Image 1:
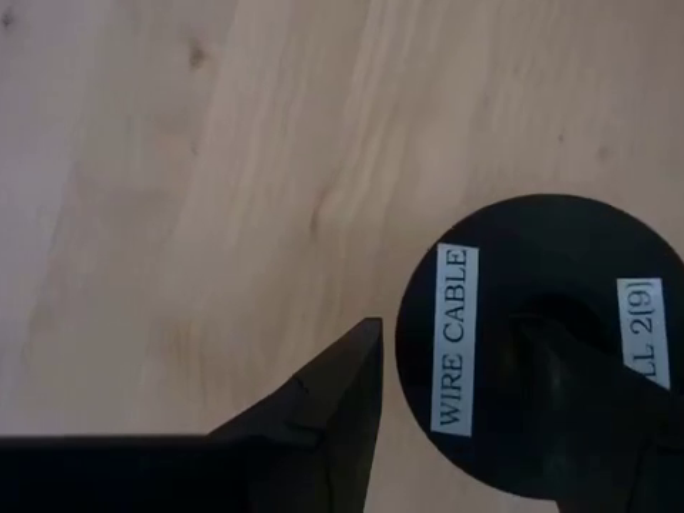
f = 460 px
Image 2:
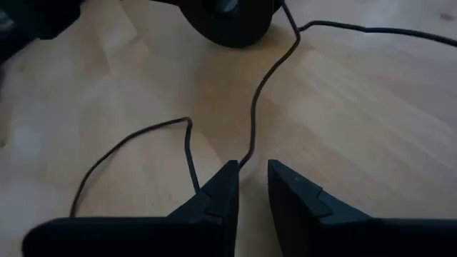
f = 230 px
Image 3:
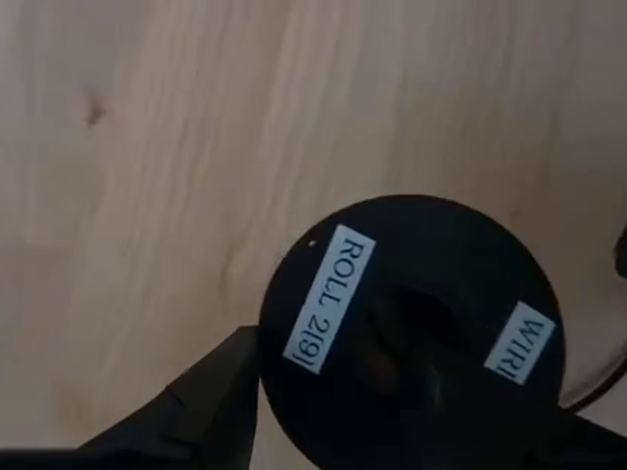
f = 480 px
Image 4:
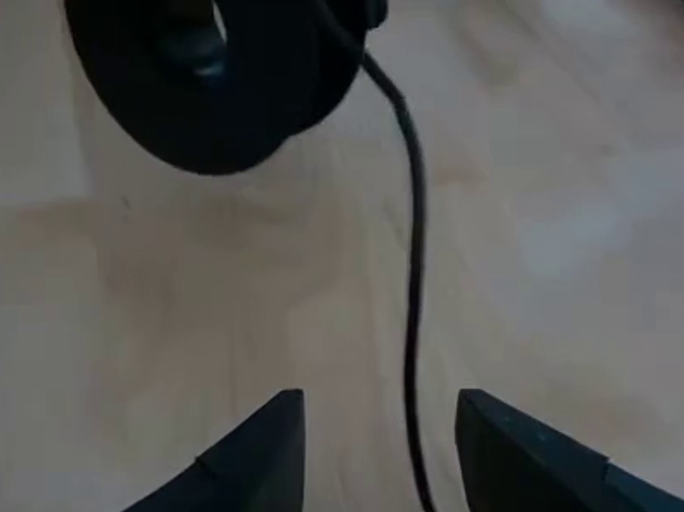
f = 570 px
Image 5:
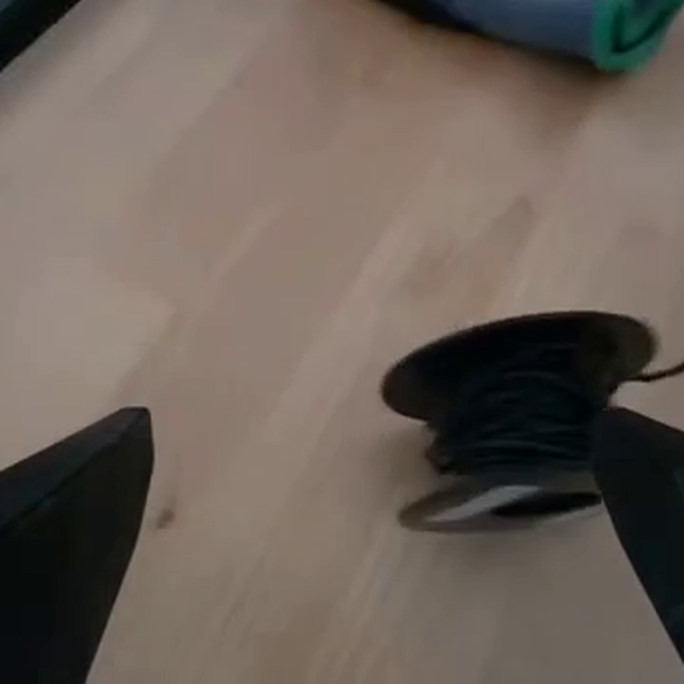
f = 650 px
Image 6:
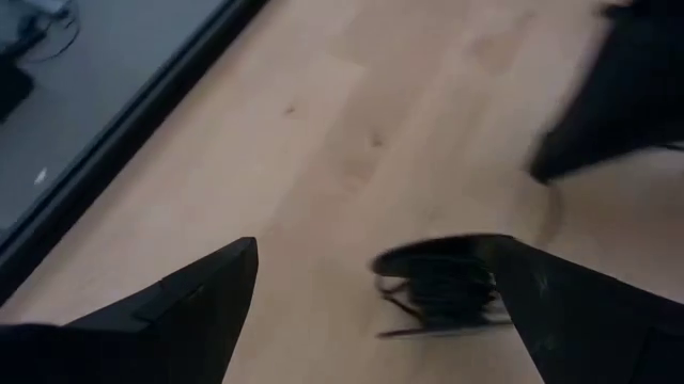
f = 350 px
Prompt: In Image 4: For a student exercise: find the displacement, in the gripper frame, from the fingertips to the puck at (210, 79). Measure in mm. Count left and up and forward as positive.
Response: (38, 61, 50)

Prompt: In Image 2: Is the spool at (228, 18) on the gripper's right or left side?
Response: left

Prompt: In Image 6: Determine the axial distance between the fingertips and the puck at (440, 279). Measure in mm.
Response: 61

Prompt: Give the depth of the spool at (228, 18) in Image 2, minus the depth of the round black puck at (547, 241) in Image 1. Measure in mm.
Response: 37

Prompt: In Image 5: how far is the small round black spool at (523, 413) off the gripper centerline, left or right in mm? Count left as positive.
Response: -37

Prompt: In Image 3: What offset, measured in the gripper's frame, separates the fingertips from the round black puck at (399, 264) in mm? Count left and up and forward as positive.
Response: (-17, 18, 9)

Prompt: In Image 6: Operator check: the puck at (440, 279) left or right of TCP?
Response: right

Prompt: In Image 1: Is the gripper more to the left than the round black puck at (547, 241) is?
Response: yes

